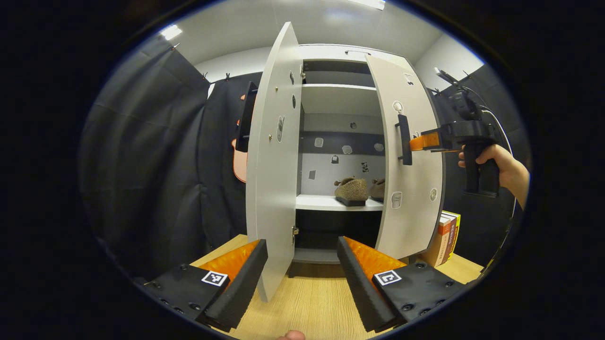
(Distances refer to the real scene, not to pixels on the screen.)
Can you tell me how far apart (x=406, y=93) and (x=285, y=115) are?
0.419m

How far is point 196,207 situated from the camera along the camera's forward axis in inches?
30.48

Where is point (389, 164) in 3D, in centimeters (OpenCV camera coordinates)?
(22.2, -2.2, 33.8)

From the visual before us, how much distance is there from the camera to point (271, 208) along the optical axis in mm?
232

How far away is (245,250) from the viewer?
0.113 metres

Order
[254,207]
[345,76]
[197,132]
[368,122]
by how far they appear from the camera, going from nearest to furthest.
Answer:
[254,207]
[345,76]
[368,122]
[197,132]

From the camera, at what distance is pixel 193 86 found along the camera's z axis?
69.1cm

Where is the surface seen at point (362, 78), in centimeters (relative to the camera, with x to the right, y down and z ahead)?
(29.1, -51.3, 54.8)

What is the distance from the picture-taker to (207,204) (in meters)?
0.855

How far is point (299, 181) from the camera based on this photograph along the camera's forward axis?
664 millimetres

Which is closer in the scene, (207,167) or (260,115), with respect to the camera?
(260,115)

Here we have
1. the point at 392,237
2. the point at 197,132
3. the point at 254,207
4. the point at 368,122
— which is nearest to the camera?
the point at 254,207

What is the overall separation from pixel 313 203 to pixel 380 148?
1.579ft

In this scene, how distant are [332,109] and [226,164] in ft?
2.514

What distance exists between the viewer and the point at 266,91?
0.185 metres

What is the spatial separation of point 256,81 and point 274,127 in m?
1.039

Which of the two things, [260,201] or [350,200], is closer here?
[260,201]

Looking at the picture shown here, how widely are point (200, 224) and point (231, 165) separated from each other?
51.9 centimetres

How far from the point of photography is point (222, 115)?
0.923 m

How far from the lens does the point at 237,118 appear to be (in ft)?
3.015

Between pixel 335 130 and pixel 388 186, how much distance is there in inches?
18.06

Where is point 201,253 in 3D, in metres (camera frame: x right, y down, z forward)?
(-0.699, 0.637, 0.724)

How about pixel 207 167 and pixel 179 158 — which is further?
pixel 207 167
